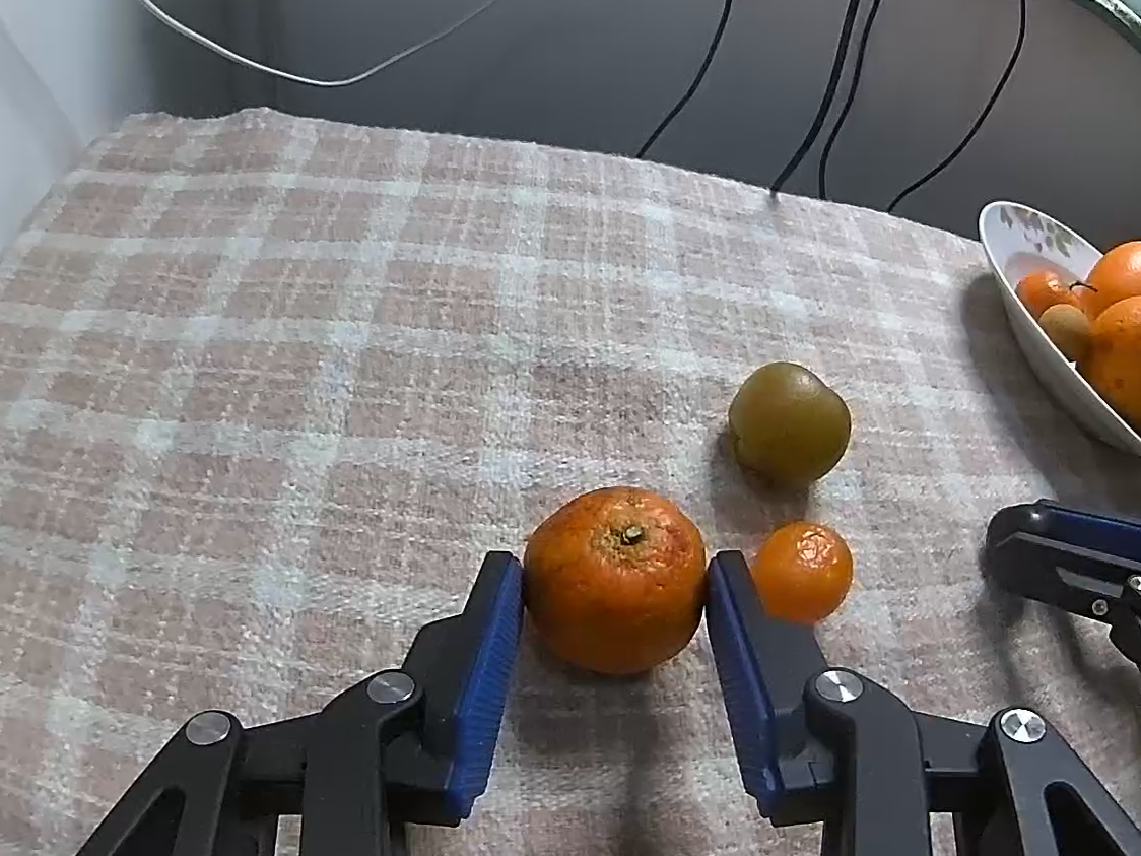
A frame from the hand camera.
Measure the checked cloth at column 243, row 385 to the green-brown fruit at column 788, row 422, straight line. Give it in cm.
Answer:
14.4 cm
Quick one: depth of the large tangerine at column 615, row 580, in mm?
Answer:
111 mm
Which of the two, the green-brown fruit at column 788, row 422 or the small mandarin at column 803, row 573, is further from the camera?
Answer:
the green-brown fruit
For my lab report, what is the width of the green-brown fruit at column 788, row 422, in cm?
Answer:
3.3 cm
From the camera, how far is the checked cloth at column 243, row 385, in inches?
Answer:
5.8 in
